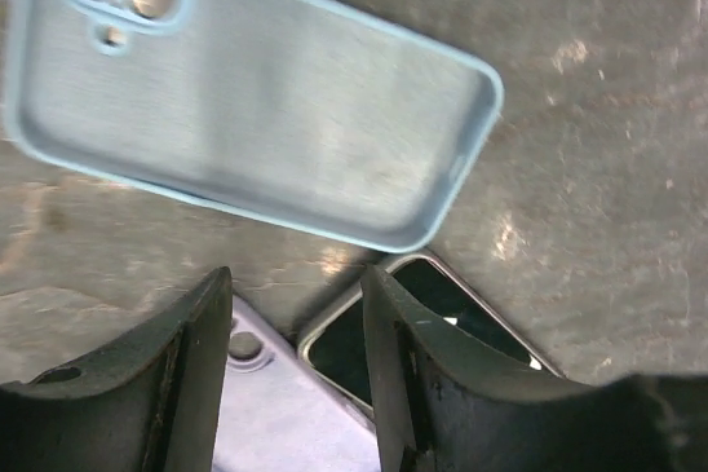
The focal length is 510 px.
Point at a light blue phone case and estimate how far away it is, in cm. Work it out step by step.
Position in the image: (248, 110)
Edges: (8, 13), (465, 179)
Size in pixels = sqrt((465 - 8)**2 + (179 - 13)**2) = 486 px
Real size ~ 16.5 cm
Depth = focal length * real size / size in pixels = 510 * 16.5 / 486 = 17.3 cm
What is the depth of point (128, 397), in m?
0.064
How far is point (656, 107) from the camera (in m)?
0.192
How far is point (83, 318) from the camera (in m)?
0.204
